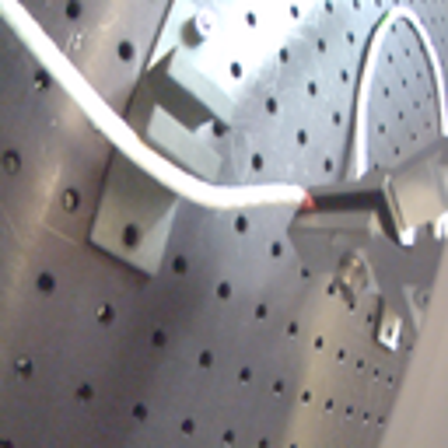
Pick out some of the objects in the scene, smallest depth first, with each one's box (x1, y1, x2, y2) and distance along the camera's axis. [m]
- metal connector block: [91, 108, 220, 273], 0.135 m
- silver screw: [192, 7, 217, 42], 0.147 m
- white cable: [346, 7, 448, 178], 0.219 m

